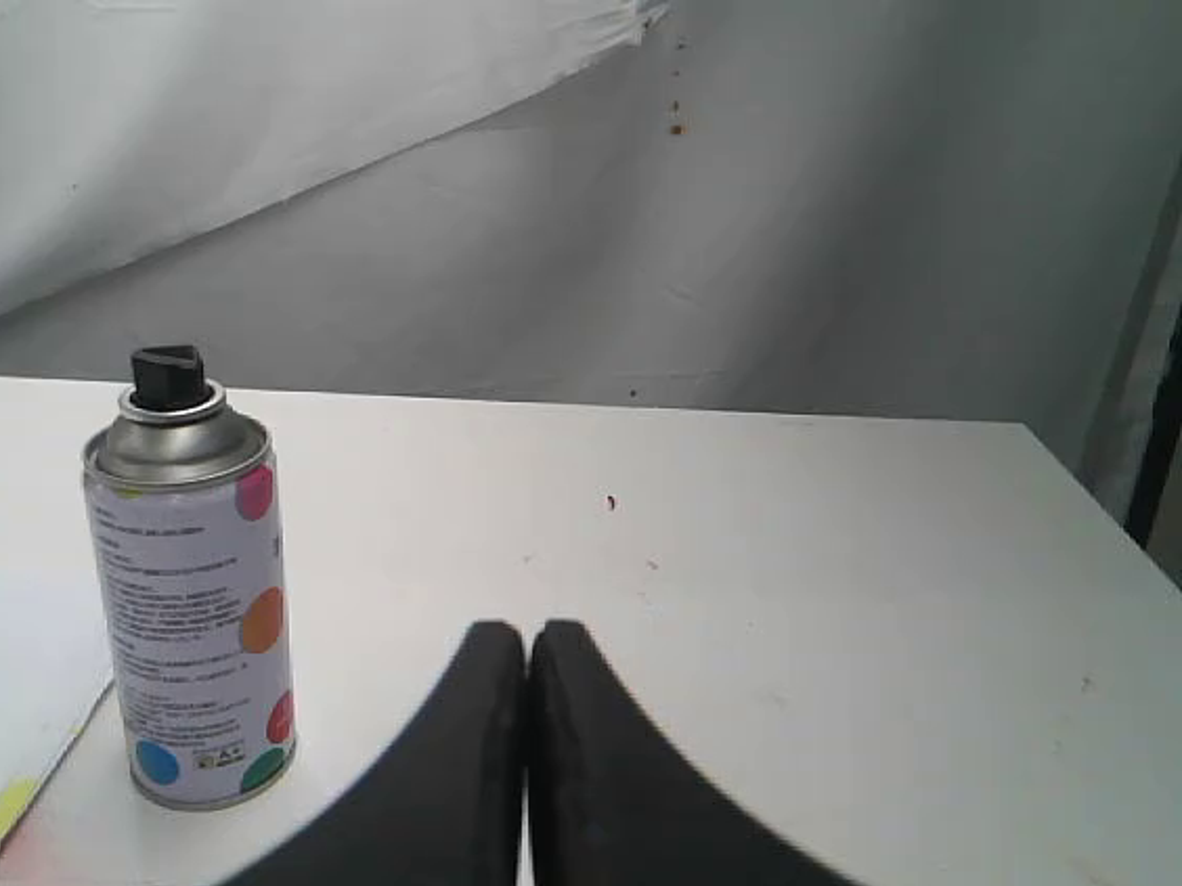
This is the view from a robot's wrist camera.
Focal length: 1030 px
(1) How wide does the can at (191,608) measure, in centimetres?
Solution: I'd estimate 5.8 cm.
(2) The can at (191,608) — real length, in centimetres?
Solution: Maybe 16.5 cm.
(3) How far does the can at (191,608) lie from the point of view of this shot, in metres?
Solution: Estimated at 0.334 m.
